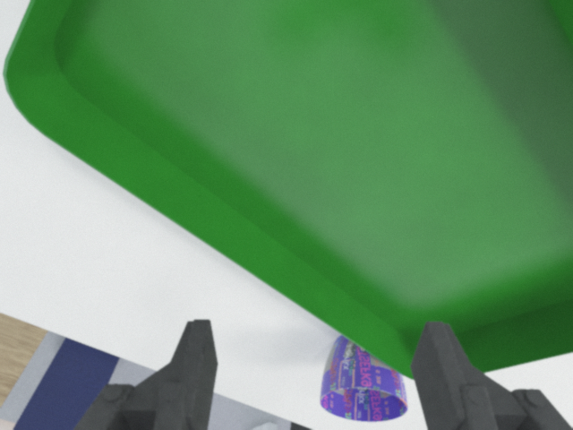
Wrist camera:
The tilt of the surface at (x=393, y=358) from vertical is 0°.
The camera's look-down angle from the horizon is 46°.
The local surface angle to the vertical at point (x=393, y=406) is 3°.
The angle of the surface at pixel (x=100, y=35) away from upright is 90°.
